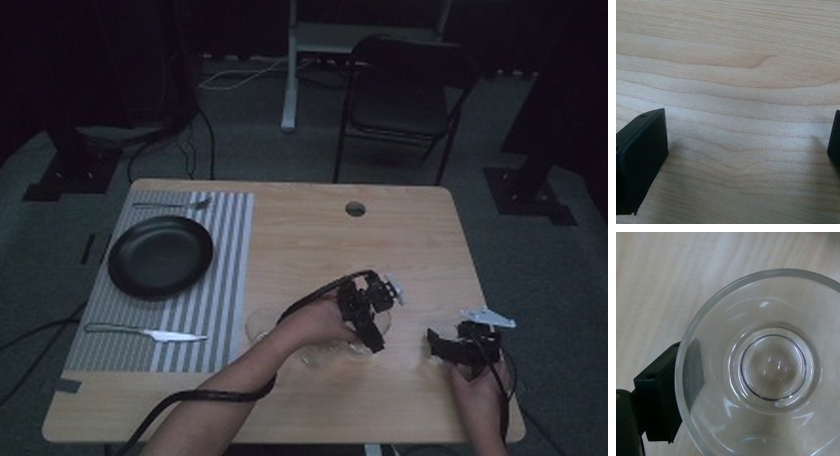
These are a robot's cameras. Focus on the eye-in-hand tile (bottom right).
**When you look at this picture and think about how far things are from the camera, which would you say is nearer, the spot at pixel x=666, y=404 or the spot at pixel x=654, y=247?**
spot at pixel x=666, y=404

**How far off is the spot at pixel x=628, y=335 from whoever took this picture in centimetres?**
19.1

**Let me check the distance from the spot at pixel x=666, y=404 to the spot at pixel x=654, y=247. (Unit: centimetres)**
16.6

**Tell me how far it is between the spot at pixel x=625, y=243 and the spot at pixel x=686, y=254. (Unit: centimetres)**
5.8

**how far away is the spot at pixel x=625, y=243 from the camera in this shot
(Unit: centimetres)**
19.8

**Tell me how far into the scene the spot at pixel x=661, y=280 sits, measured from the camera. (Unit: centimetres)**
18.9

**Looking at this photo, what's the depth of the spot at pixel x=643, y=282 in centimetres?**
19.2

**Please report the distance between the lens and the spot at pixel x=686, y=254. (Unit: centimetres)**
18.6

